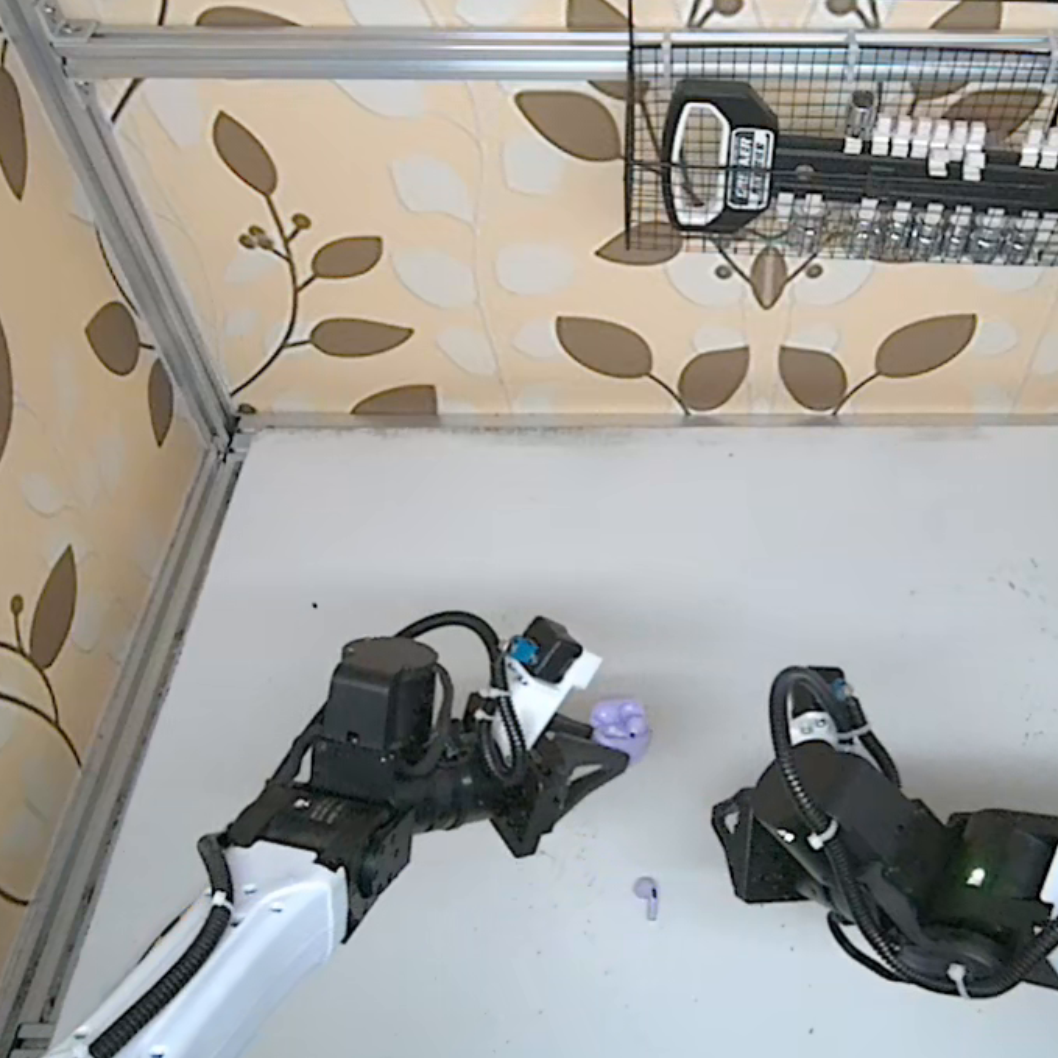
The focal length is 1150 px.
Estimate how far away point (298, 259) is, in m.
1.111
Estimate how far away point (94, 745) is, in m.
1.044
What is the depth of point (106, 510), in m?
1.063
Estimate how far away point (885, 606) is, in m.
1.098
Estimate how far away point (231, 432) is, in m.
1.262
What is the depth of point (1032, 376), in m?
1.217
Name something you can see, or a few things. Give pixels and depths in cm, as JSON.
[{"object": "purple round charging case", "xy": [620, 722], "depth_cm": 82.0}, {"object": "black socket holder rail", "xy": [941, 189], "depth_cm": 84.0}]
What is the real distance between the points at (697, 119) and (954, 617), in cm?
51.0
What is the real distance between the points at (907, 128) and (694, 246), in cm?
34.3
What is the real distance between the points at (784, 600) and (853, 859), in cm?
50.7
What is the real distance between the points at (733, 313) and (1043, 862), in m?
0.712
